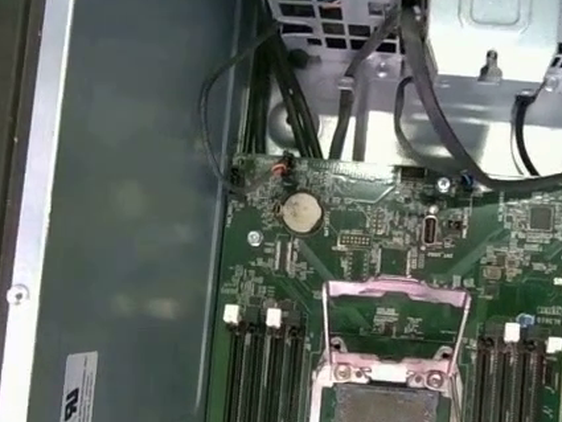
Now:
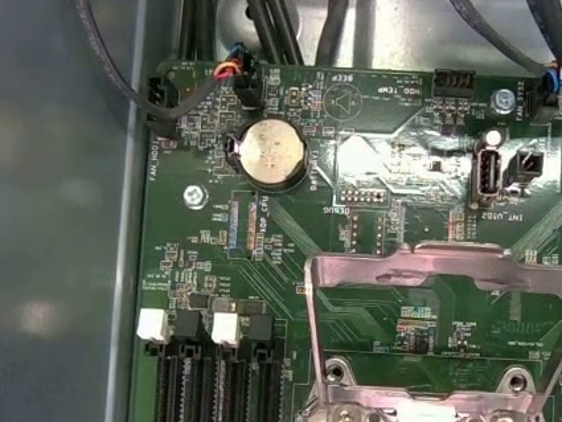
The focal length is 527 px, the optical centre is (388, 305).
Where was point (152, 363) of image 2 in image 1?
[228, 336]
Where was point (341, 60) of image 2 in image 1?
[346, 151]
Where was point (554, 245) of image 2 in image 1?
[471, 273]
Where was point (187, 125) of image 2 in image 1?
[250, 193]
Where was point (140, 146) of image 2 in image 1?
[222, 205]
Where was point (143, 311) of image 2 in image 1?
[226, 306]
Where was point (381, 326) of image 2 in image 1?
[364, 319]
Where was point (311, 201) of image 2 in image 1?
[324, 243]
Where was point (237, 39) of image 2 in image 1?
[280, 136]
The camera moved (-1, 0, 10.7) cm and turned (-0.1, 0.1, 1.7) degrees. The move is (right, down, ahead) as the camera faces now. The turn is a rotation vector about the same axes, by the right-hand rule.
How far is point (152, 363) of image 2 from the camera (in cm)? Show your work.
Match in image 1: (228, 336)
Lens distortion: small
Without the rotation = (228, 336) rotated by (0.1, -0.1, -1.7) degrees = (228, 340)
Parallax in x = 228 - 152 = 76 px
Pixels from centre = 228 - 388 = -160 px
Depth = (focal length * move right - pixels from centre * move ahead) / parallax = (527 * (-1) - (-160) * 10.7) / 76 = (-527 - (-1712)) / 76 = 1185 / 76 = 15.6 cm
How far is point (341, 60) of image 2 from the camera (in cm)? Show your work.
Match in image 1: (346, 151)
Lens distortion: small
Without the rotation = (346, 151) rotated by (0.1, -0.1, -1.7) degrees = (340, 151)
Parallax in y = 151 - 60 = 91 px
Pixels from centre = 151 - 305 = -154 px
Depth = (focal length * move down - pixels from centre * move ahead) / parallax = (527 * 0 - (-154) * 10.7) / 91 = (0 - (-1647.8)) / 91 = 1647.8 / 91 = 18.1 cm
